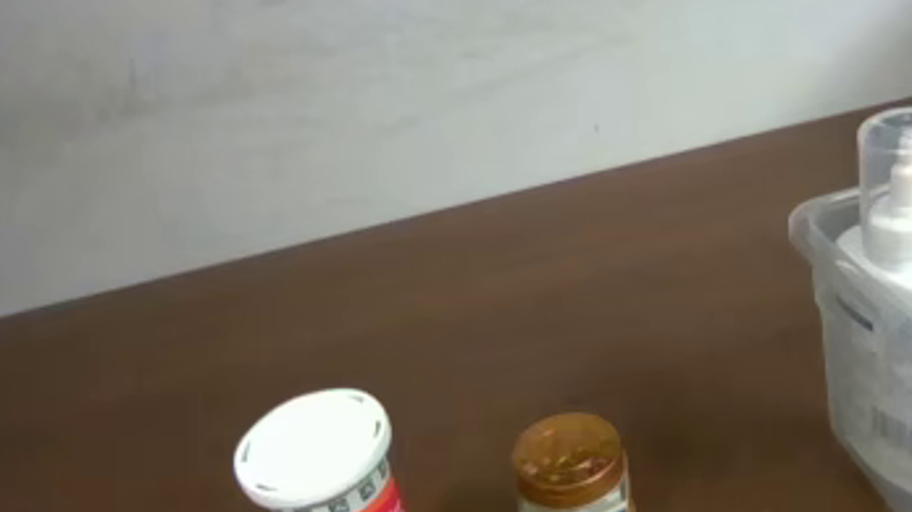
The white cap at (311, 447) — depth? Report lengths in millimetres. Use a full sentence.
The photo places the white cap at (311, 447) at a depth of 177 mm.
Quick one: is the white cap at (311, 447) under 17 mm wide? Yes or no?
No.
